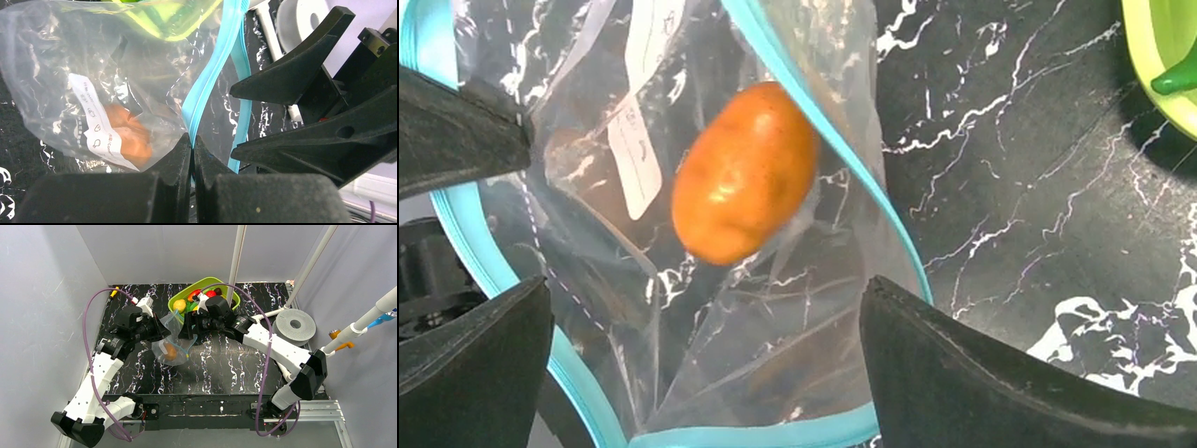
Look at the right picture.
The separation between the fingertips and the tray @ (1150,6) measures 0.22 m.
